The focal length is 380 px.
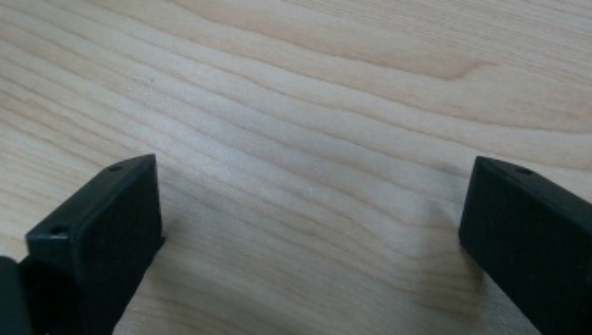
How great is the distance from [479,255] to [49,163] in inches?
4.69

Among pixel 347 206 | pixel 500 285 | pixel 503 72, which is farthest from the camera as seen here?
pixel 503 72

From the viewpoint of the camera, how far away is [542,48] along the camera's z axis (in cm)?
13.6

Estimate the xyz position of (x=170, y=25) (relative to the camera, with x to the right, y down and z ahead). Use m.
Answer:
(-0.045, -0.051, 0.134)

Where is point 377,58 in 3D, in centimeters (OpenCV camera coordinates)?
(2.7, -3.7, 13.1)

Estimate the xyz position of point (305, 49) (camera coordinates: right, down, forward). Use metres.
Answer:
(0.003, -0.041, 0.131)

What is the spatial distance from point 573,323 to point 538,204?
0.020m

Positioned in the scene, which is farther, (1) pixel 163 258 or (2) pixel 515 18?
(2) pixel 515 18

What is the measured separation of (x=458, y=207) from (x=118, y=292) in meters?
0.087

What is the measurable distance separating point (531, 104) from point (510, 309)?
0.216 ft

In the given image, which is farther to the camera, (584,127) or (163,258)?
(584,127)

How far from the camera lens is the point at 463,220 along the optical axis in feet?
0.334

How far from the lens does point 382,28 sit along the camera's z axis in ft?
0.450

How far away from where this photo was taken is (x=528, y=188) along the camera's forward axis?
2.90 inches

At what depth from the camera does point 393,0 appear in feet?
0.473

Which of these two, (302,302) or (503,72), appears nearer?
(302,302)

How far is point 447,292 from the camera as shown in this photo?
0.318ft

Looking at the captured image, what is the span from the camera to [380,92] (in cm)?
12.4

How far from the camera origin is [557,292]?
0.219ft

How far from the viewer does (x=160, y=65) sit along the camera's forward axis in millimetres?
125

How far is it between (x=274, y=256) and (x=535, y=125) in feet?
0.294

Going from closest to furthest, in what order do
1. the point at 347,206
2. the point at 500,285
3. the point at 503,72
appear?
the point at 500,285 → the point at 347,206 → the point at 503,72
